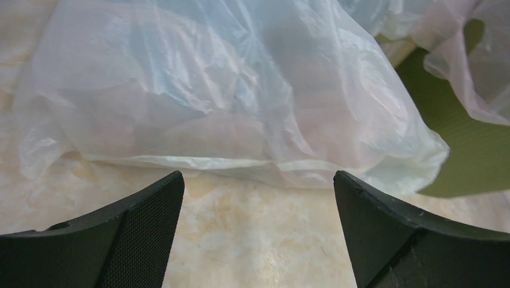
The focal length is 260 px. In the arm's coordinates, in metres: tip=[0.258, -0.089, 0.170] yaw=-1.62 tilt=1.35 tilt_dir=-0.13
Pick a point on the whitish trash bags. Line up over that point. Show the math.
Whitish trash bags: pixel (228, 90)
Spot straight below the gripper: (208, 223)
Gap right in the image ≈ -0.020 m (as if seen from straight overhead; perspective puts the point's pixel right of the landing spot)
Gap up in the image ≈ 0.062 m
Image right, in the arm's axes = (cos(yaw), sin(yaw)) = (cos(-1.62), sin(-1.62)) = (-0.049, -0.999)
Image up, in the arm's axes = (-sin(yaw), cos(yaw)) = (0.999, -0.049)
Move = gap right × image right + gap up × image up = -0.020 × (-0.049, -0.999) + 0.062 × (0.999, -0.049) = (0.063, 0.017) m
Goal = tip + move = (0.258, -0.089) + (0.063, 0.017) = (0.321, -0.072) m
Distance to move = √(0.063² + 0.017²) = 0.065 m
Lined up already (within 0.02 m)? 0.065 ≥ 0.02, so no
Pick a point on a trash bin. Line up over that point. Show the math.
Trash bin: pixel (463, 141)
Spot straight below the gripper: (208, 223)
Gap right in the image ≈ 0.248 m
Gap up in the image ≈ 0.080 m
Image right, in the arm's axes = (cos(yaw), sin(yaw)) = (cos(-1.62), sin(-1.62)) = (-0.049, -0.999)
Image up, in the arm's axes = (-sin(yaw), cos(yaw)) = (0.999, -0.049)
Move = gap right × image right + gap up × image up = 0.248 × (-0.049, -0.999) + 0.080 × (0.999, -0.049) = (0.068, -0.252) m
Goal = tip + move = (0.258, -0.089) + (0.068, -0.252) = (0.326, -0.341) m
Distance to move = √(0.068² + (-0.252)²) = 0.261 m
Lined up already (within 0.02 m)? 0.261 ≥ 0.02, so no
